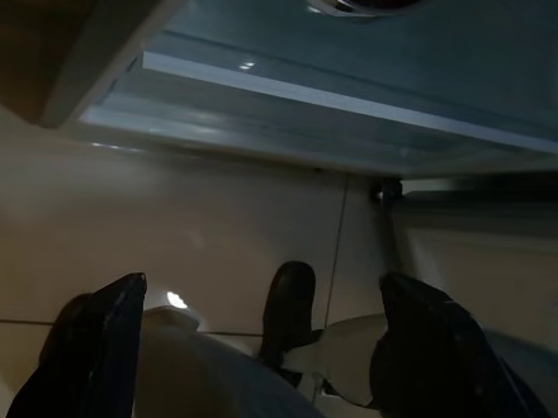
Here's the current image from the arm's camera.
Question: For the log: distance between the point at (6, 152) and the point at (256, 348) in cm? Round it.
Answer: 43 cm.

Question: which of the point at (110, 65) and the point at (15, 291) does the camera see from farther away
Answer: The point at (15, 291).

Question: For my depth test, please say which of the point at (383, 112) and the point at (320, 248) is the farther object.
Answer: The point at (320, 248).

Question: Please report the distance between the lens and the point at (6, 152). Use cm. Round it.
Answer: 60 cm.

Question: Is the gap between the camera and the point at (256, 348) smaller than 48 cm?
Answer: Nope.

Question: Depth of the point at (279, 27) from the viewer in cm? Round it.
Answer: 44 cm.

